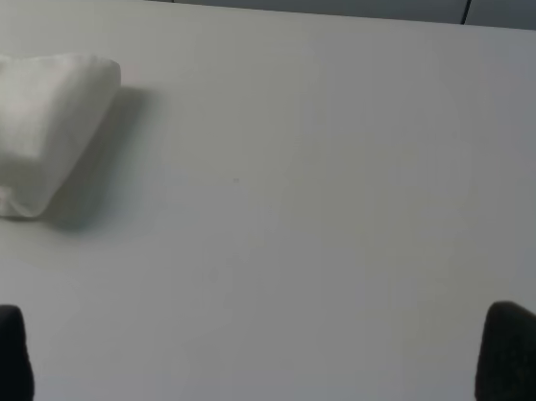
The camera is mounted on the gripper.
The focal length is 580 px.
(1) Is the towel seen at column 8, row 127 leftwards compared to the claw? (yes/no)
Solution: yes
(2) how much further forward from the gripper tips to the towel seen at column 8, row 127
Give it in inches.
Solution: approximately 13.8 inches
